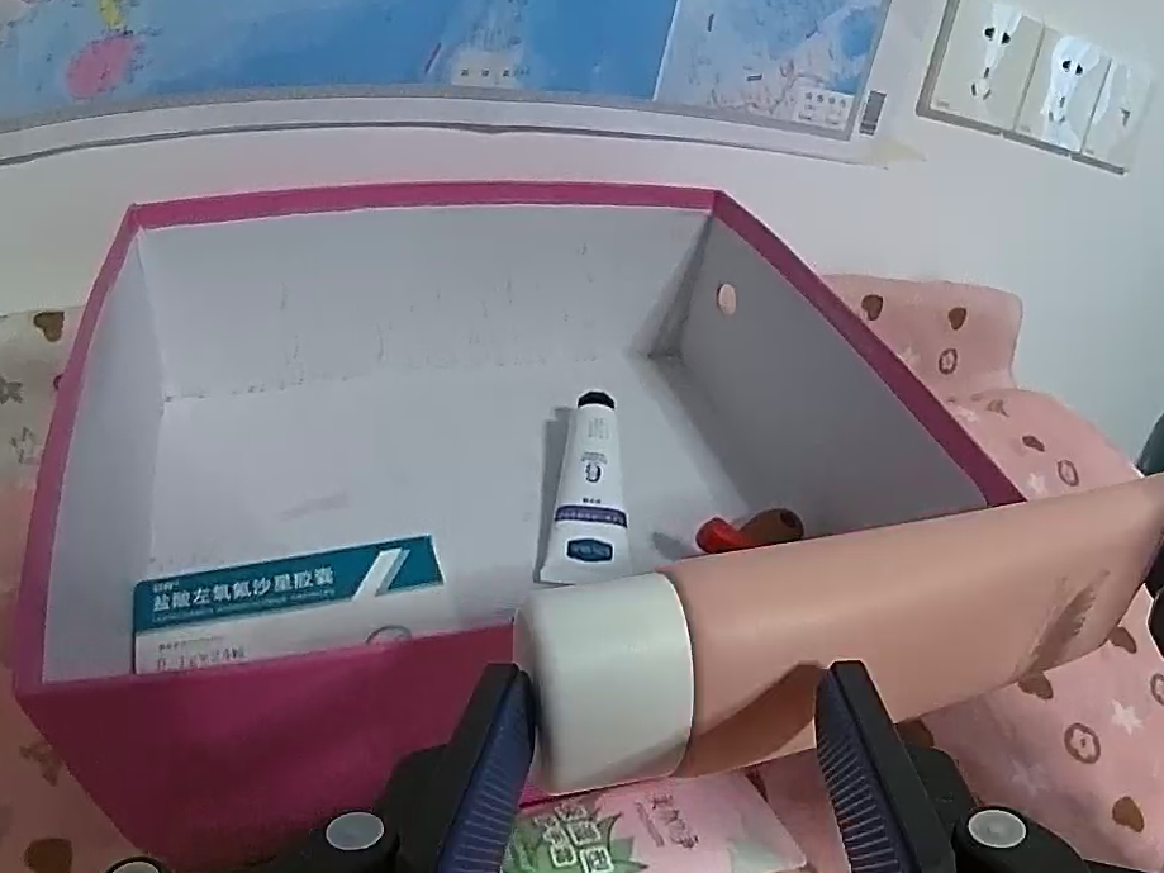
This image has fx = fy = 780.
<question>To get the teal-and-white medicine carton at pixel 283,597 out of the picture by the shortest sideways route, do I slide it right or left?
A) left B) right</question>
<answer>A)</answer>
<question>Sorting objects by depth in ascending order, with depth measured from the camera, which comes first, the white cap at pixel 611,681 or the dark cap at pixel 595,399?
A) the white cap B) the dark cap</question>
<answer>A)</answer>
